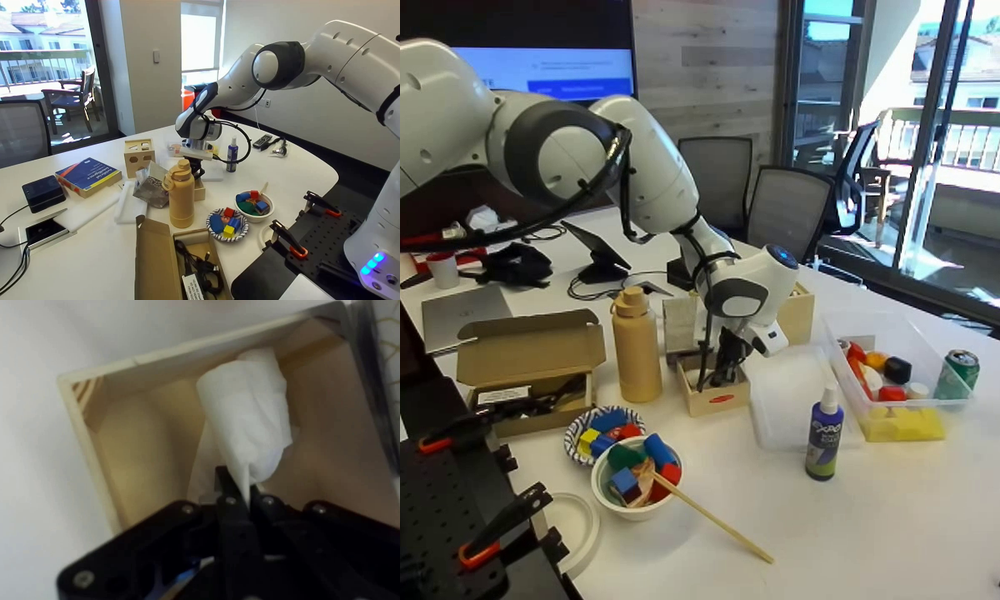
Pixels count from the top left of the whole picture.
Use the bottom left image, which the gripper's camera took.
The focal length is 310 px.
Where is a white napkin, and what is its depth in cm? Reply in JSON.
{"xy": [245, 414], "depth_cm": 14.1}
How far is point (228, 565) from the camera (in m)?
0.083
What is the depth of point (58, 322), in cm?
17.9
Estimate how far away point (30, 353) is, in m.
0.177
